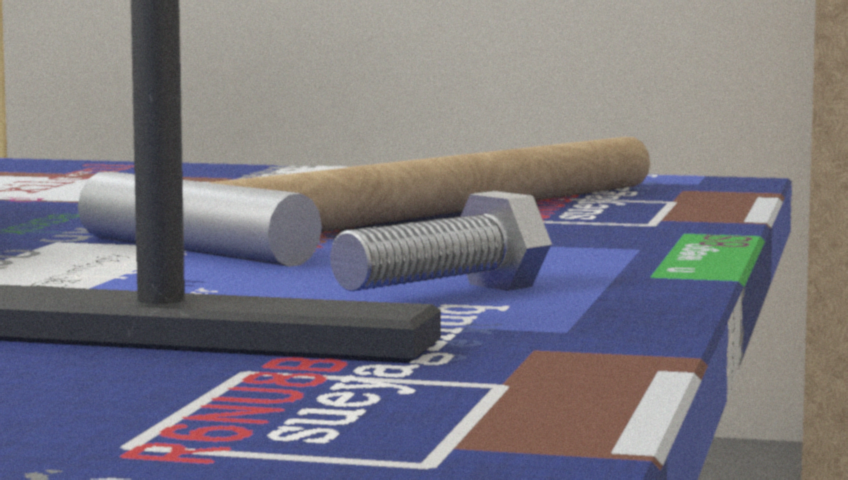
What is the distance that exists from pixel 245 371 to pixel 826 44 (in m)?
2.194

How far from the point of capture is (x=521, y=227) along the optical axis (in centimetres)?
62.5

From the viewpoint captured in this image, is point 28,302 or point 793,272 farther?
point 793,272

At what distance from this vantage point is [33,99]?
10.418ft

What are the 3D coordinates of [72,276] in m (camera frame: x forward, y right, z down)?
(0.661, -0.124, 0.013)

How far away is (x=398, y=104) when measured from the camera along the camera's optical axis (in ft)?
9.969

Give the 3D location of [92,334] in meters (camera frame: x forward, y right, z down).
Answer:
(0.536, -0.094, 0.027)

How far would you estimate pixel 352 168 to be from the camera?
77.7cm

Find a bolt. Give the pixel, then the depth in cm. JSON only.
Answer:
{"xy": [450, 247], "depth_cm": 61.1}

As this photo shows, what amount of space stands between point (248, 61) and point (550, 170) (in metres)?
2.266

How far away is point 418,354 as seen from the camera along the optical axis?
51.7 cm

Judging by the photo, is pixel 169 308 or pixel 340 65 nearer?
pixel 169 308

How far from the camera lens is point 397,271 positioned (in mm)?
598

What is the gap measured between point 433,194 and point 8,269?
200mm

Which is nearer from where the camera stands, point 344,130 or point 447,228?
point 447,228

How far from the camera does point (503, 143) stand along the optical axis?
301.0cm

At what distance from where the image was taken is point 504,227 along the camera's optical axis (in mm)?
629

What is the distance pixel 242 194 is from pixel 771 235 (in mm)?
244
